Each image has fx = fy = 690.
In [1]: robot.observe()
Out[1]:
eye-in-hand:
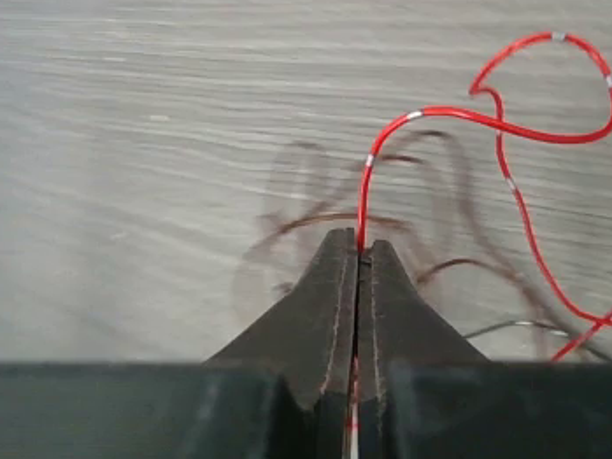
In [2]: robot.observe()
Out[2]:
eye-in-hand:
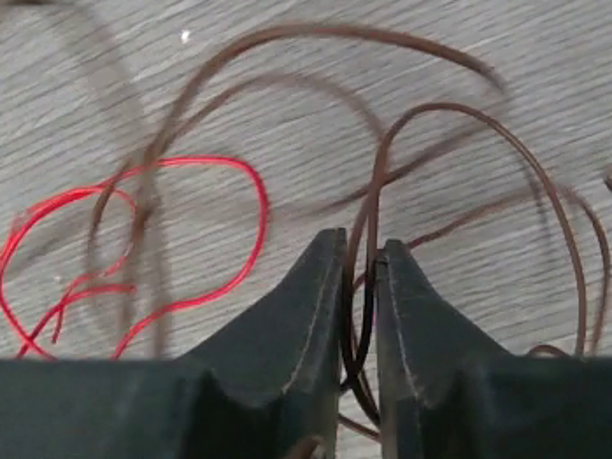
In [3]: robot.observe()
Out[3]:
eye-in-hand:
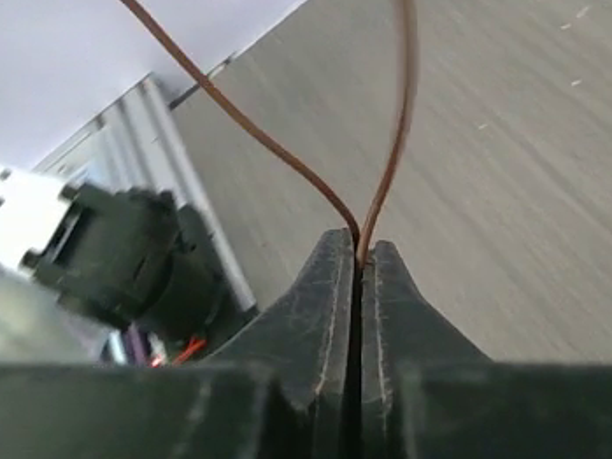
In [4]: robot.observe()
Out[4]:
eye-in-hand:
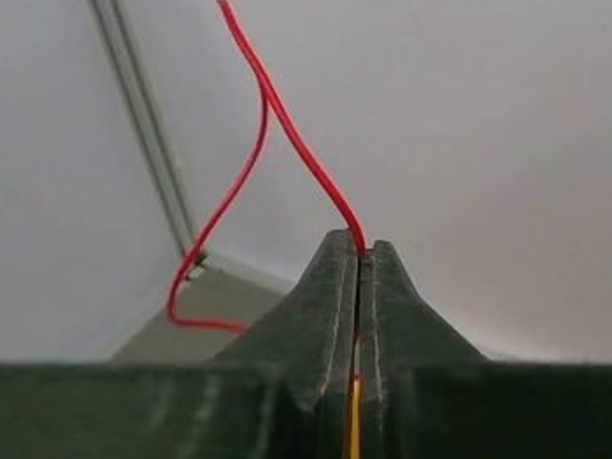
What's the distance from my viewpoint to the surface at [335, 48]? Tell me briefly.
About 64.5 cm.
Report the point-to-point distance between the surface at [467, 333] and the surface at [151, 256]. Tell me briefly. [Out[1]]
About 18.8 cm apart.
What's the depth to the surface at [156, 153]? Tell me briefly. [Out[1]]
Somewhere near 37.3 cm.
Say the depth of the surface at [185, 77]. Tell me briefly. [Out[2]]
Around 21.2 cm.
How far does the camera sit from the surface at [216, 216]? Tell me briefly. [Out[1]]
Around 34.3 cm.
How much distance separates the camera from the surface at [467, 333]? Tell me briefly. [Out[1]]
25.6 cm.
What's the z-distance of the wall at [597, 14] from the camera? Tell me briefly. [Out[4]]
Approximately 48.0 cm.
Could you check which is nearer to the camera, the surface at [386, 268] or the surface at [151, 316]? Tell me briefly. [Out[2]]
The surface at [386, 268] is nearer.
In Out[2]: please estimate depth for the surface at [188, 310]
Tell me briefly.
That's 22.2 cm.
